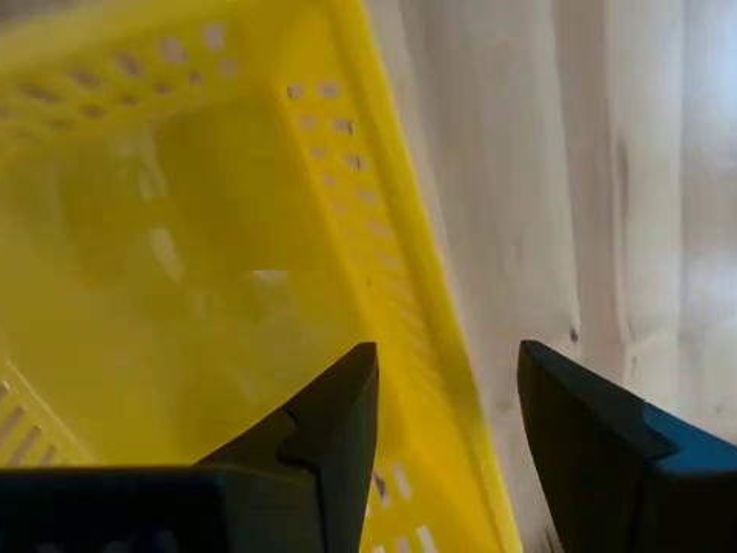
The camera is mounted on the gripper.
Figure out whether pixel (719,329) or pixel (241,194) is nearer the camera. Pixel (241,194).
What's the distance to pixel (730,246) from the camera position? Around 7.5 inches.
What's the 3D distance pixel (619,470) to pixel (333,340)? Around 4.1 inches.
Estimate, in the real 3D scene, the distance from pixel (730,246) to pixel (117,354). Around 8.8 inches.
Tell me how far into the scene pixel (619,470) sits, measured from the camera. Around 2.5 inches.
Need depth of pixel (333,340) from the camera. Around 6.2 inches.
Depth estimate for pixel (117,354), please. Around 5.6 inches.
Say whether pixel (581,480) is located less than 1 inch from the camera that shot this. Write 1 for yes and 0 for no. 0
